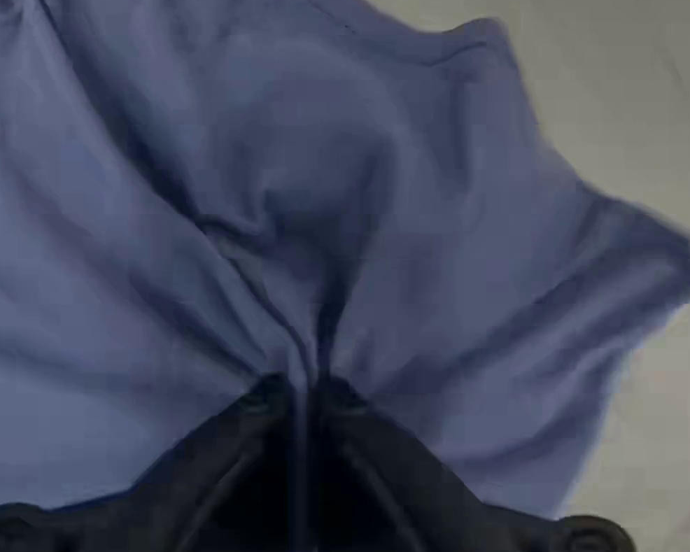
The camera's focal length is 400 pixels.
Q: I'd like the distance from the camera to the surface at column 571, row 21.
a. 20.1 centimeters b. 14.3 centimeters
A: a
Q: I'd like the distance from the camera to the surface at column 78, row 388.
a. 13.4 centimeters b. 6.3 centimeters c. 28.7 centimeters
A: a
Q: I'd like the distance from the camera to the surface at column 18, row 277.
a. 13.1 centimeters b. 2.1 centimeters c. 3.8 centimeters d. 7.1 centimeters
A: a
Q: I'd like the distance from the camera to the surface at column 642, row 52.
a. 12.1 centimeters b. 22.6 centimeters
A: b
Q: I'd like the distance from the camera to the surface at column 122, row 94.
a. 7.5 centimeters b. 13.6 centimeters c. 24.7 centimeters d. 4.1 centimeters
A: b
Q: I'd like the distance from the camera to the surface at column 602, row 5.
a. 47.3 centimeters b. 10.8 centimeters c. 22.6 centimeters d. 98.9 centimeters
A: c
